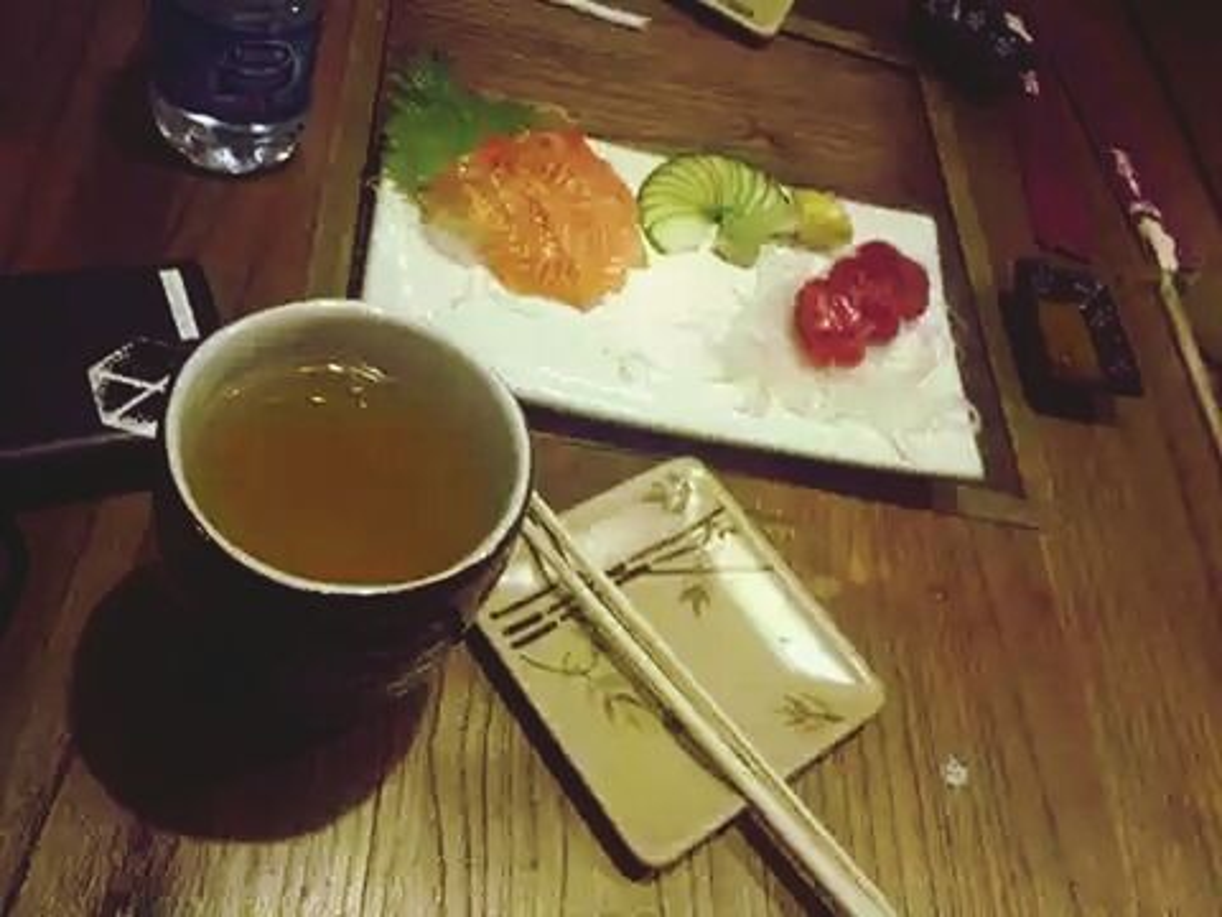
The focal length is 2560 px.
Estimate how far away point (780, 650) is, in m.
0.79
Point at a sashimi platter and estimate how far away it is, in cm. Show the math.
Position in the image: (665, 286)
Edge pixels: (380, 179), (976, 413)
Span in pixels = sqrt((976 - 380)^2 + (413 - 179)^2) = 640 px
Real span: about 22.1 cm
Depth = focal length * real span / span in pixels = 2560 * 22.1 / 640 = 88.4 cm
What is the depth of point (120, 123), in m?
0.87
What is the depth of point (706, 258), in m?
0.91
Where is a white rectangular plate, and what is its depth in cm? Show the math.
Position in the image: (701, 342)
Edge pixels: (365, 276), (966, 398)
Span in pixels = sqrt((966 - 365)^2 + (398 - 276)^2) = 613 px
Real span: about 20.8 cm
Depth = focal length * real span / span in pixels = 2560 * 20.8 / 613 = 86.9 cm
